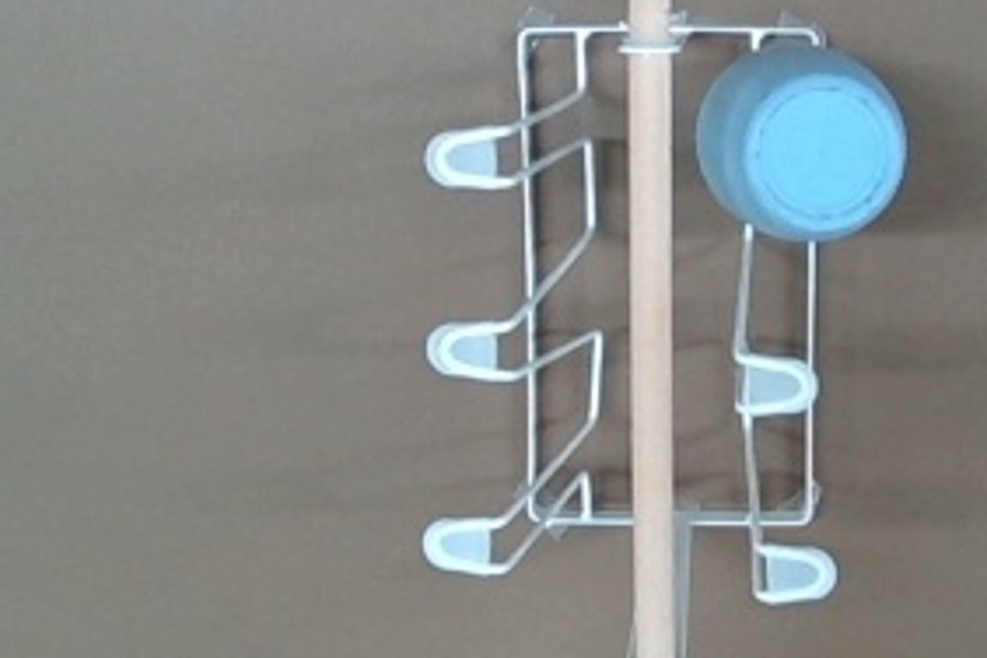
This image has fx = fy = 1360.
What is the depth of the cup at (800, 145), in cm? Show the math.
Physical size ~ 6.6 cm
Opposite edges: (770, 237), (832, 51)
Size in the image = sqrt((832 - 770)**2 + (237 - 51)**2) = 196 px
Depth = focal length * physical size / size in the image = 1360 * 6.6 / 196 = 45.8 cm
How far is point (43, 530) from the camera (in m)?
0.66
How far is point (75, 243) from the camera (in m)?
0.63
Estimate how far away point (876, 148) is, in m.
0.45
